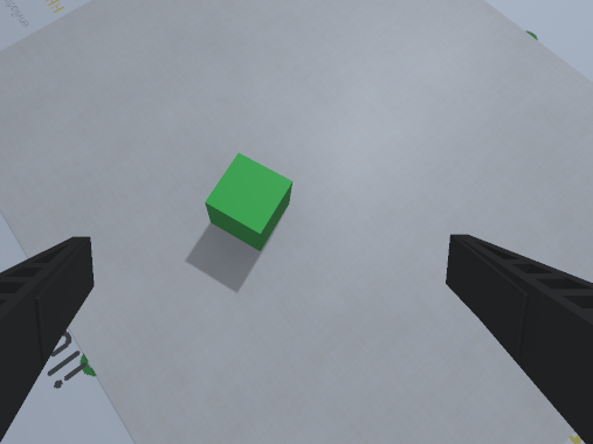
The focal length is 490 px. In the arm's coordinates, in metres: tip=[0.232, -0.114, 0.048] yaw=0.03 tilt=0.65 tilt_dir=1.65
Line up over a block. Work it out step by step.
Block: at (249, 201)
Going straight down, the gripper lands at: (266, 309)
Gap right in the picture ≈ -0.007 m
Gap up in the picture ≈ 0.044 m
Picture right, in the arm's axes = (cos(yaw), sin(yaw)) = (cos(0.03), sin(0.03)) = (1.000, 0.030)
Picture up, in the arm's axes = (-sin(yaw), cos(yaw)) = (-0.030, 1.000)
Move = gap right * picture right + gap up * picture up = -0.007 * (1.000, 0.030) + 0.044 * (-0.030, 1.000) = (-0.008, 0.044) m
New position = tip + move = (0.232, -0.114) + (-0.008, 0.044) = (0.224, -0.070) m
Length of the move = sqrt((-0.008)^2 + 0.044^2) = 0.045 m
Lined up before moving (within 0.02 m)? 0.045 >= 0.02, so no
